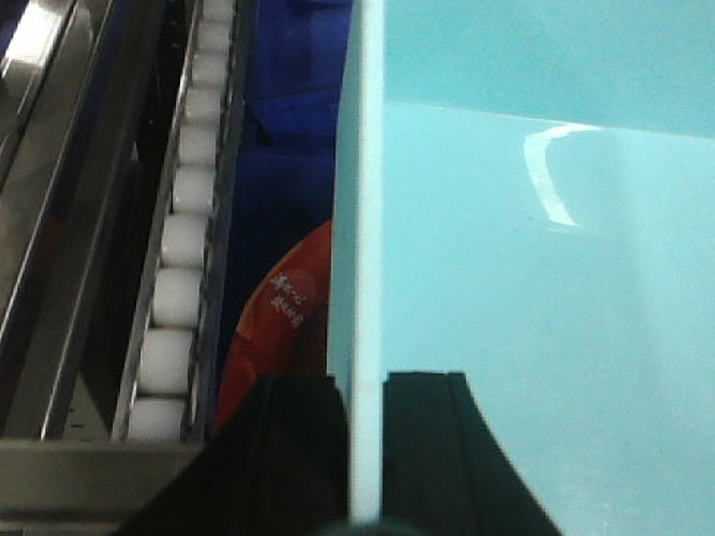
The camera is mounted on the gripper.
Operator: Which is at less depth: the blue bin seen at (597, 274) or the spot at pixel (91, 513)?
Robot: the blue bin seen at (597, 274)
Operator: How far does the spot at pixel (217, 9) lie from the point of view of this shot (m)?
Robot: 0.539 m
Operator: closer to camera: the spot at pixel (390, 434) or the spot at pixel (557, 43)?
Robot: the spot at pixel (390, 434)
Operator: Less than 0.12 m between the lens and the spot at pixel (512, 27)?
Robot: no
